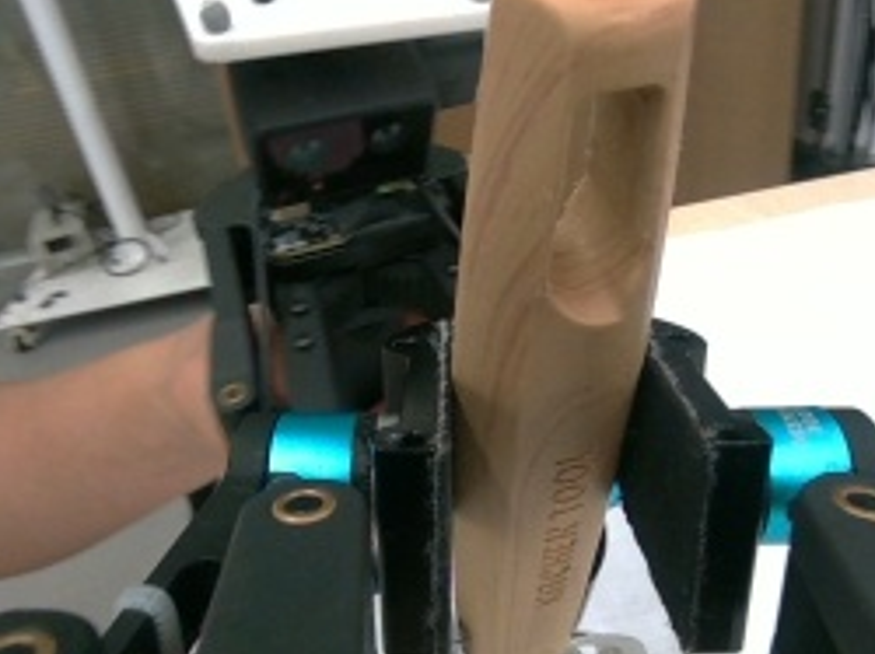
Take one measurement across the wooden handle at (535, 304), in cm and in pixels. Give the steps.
True size: about 2.1 cm
Opposite edges: (458, 295), (649, 318)
Size in pixels = sqrt((649 - 458)^2 + (318 - 295)^2) = 192 px
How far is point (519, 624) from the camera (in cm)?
10.9
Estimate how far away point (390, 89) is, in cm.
17.1
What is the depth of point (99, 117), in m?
2.416
